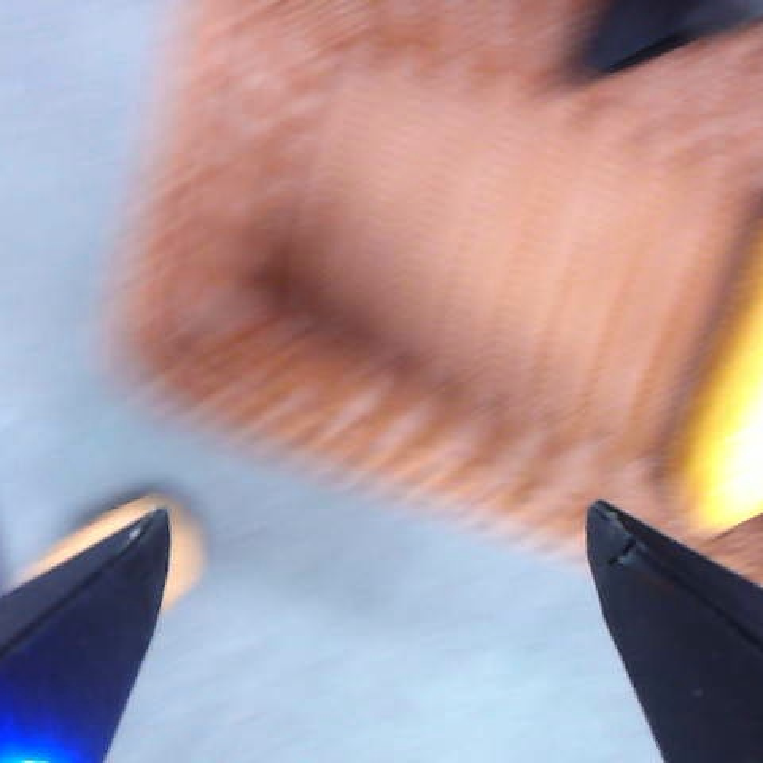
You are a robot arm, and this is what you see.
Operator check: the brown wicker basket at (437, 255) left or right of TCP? It's right for the brown wicker basket.
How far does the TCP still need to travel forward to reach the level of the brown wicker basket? The brown wicker basket is 21.7 centimeters ahead.
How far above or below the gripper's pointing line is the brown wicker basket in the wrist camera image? Looks like 1.1 centimeters up.
